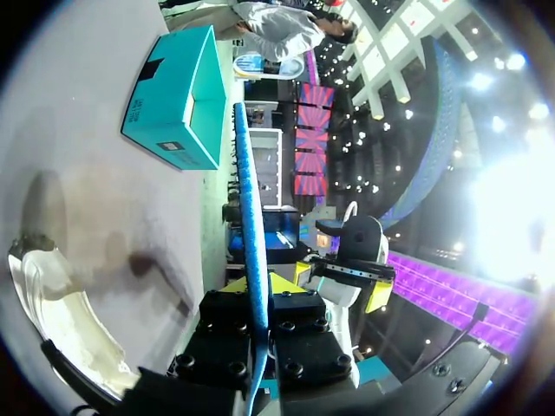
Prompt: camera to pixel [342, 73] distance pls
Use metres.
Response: Maybe 5.645 metres.

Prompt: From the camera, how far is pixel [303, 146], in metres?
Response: About 6.256 metres from the camera.

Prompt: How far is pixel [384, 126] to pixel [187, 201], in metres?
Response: My estimate is 5.900 metres.

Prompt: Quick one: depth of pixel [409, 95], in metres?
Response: The camera is 3.068 metres from pixel [409, 95].

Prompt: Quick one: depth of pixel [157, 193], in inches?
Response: Its depth is about 16.8 inches.

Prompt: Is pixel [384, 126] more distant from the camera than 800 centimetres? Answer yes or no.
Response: no

